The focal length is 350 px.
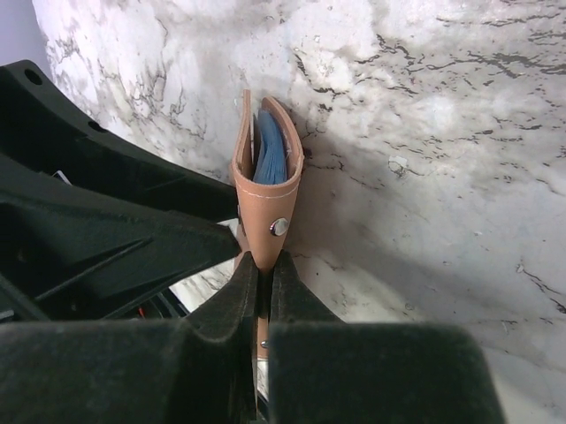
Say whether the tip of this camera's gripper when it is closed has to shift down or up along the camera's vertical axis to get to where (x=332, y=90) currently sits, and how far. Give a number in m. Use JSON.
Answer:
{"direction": "up", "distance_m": 0.068}

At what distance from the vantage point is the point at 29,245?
0.426 ft

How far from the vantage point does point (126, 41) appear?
267 mm

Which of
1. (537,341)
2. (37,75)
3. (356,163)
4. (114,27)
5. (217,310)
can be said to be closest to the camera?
(217,310)

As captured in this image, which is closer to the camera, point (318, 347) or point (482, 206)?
point (318, 347)

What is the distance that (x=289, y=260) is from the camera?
5.21 inches

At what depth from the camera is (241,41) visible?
16.5 cm

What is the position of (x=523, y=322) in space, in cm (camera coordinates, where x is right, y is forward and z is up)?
(7.3, 10.6, -3.3)

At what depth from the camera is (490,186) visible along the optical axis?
10.1cm

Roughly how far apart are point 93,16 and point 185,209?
247 mm

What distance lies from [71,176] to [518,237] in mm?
188

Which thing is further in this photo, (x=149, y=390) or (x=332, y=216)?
(x=332, y=216)

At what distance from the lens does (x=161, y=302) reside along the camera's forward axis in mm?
415

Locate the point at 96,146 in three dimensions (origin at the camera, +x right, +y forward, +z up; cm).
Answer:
(-8.8, 16.1, 3.2)

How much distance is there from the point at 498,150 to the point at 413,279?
0.057 m

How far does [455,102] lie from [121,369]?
10.7cm

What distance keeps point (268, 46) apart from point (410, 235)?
0.101m

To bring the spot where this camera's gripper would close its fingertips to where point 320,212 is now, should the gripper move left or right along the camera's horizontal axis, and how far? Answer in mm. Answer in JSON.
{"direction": "right", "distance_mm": 22}

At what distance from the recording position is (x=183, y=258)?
146 millimetres

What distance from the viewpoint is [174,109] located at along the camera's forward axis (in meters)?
0.241

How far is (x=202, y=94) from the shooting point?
0.207 m

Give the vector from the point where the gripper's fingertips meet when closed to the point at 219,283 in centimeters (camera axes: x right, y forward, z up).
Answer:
(-4.6, 12.2, -3.5)

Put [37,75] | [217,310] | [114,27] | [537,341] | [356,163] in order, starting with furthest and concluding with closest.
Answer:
[114,27] > [37,75] > [356,163] > [537,341] > [217,310]

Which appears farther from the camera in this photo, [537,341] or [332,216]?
[332,216]

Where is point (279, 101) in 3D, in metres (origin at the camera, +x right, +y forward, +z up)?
(-0.003, 0.158, 0.052)

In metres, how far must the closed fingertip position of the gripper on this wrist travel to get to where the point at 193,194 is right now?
0.058

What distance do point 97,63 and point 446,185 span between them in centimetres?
35.5
